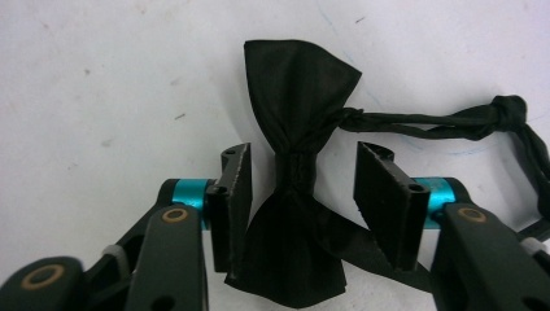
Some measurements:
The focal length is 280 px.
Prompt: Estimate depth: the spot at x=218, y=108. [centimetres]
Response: The camera is 12.0 centimetres from the spot at x=218, y=108.

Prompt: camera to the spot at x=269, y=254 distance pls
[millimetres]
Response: 106 millimetres.

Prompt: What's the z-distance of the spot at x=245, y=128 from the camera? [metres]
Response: Roughly 0.119 metres from the viewpoint.

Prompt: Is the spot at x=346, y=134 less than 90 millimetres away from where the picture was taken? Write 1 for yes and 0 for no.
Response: 0

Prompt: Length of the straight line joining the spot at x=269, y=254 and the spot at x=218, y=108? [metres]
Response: approx 0.063 metres

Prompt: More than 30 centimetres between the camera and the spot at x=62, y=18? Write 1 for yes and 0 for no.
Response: 0

